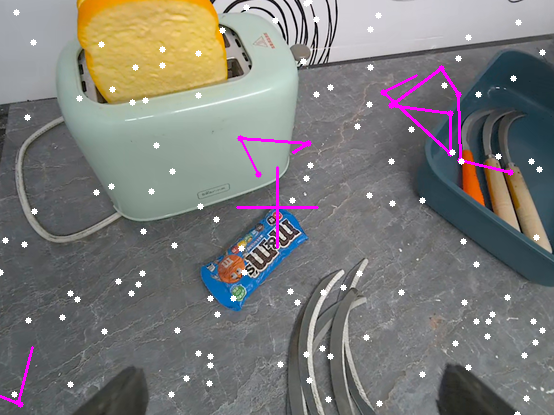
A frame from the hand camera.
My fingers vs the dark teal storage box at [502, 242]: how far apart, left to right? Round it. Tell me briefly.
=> 10 inches to the right or so.
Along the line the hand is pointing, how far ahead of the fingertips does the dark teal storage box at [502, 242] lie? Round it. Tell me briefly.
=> The dark teal storage box at [502, 242]: 10 inches.
